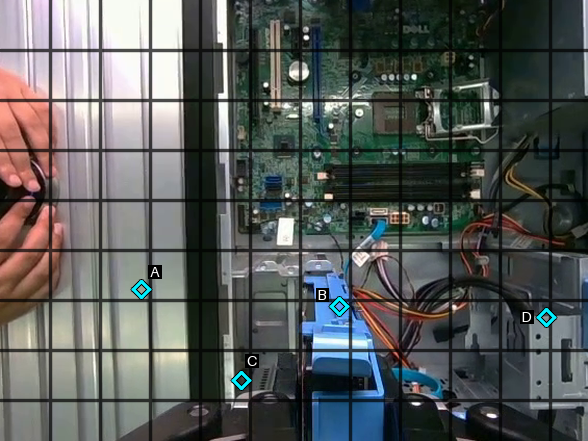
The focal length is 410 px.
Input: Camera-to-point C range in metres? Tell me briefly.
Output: 0.397 m from the camera.
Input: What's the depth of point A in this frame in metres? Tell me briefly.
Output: 0.436 m, roughly.
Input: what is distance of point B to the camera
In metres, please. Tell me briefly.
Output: Somewhere near 0.171 m.
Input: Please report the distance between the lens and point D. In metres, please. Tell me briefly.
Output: 0.259 m.
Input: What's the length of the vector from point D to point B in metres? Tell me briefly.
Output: approx 0.171 m
